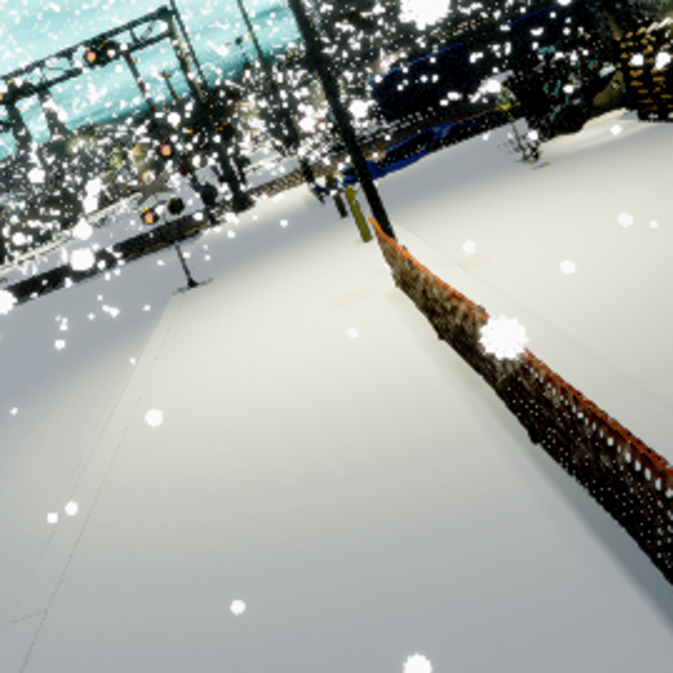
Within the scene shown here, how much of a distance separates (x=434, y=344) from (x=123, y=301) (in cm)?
1510

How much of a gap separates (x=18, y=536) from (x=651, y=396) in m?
6.62

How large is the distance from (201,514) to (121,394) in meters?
6.01

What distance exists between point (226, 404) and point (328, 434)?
2.29 m

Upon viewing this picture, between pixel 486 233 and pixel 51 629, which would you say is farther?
pixel 486 233

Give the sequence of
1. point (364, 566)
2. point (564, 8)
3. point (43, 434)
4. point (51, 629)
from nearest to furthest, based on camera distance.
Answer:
1. point (364, 566)
2. point (51, 629)
3. point (43, 434)
4. point (564, 8)

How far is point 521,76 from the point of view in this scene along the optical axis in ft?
72.8

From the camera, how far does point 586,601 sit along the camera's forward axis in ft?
16.3

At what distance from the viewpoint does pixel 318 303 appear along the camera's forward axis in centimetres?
1315

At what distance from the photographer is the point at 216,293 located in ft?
56.3

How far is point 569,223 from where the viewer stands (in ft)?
42.5

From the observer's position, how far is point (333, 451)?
307 inches

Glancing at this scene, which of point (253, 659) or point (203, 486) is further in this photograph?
point (203, 486)

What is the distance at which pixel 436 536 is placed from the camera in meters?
6.00

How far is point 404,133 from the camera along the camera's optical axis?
123ft

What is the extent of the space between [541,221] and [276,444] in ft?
23.6

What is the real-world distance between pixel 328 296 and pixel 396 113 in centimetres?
1977

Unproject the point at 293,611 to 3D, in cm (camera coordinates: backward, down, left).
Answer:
(-574, 171, 34)

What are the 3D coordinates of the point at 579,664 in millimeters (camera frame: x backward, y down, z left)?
(-4599, 1503, -1105)

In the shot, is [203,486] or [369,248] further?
[369,248]

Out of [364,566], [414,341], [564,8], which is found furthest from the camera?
[564,8]

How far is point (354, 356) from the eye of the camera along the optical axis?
10.1 metres

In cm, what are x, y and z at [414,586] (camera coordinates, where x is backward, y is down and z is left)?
(-559, 147, -41)
